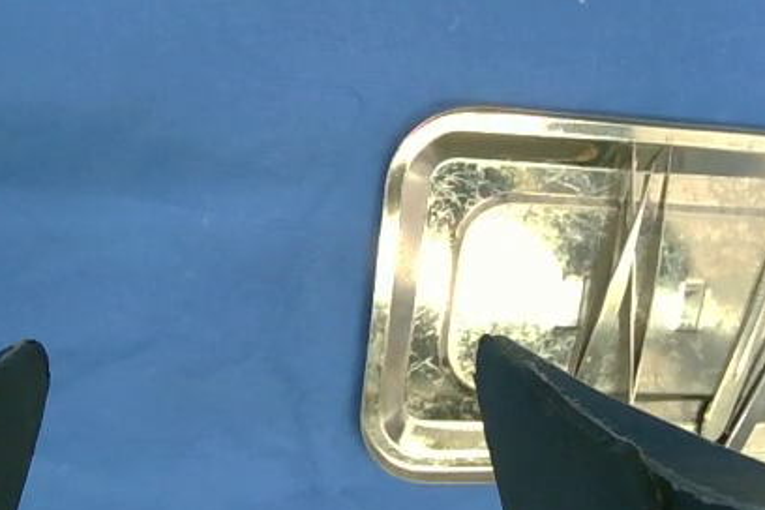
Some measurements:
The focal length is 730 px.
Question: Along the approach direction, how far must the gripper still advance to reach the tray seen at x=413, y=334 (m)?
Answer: Approximately 0.095 m.

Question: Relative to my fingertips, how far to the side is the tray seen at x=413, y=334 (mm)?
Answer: My estimate is 57 mm right.

